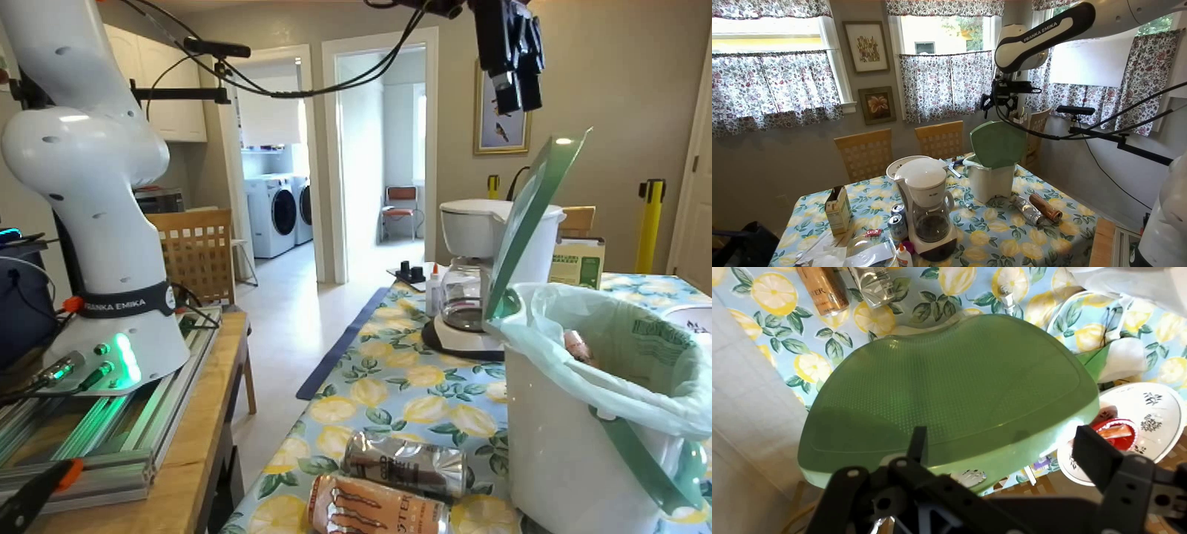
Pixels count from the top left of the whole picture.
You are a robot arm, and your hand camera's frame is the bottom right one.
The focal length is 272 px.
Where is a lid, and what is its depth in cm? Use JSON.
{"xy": [949, 386], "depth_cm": 24.3}
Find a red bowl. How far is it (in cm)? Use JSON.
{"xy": [1123, 444], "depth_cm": 72.6}
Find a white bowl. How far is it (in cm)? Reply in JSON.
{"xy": [1162, 416], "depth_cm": 71.8}
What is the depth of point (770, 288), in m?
0.516
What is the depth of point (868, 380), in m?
0.262
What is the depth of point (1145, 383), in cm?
63.3
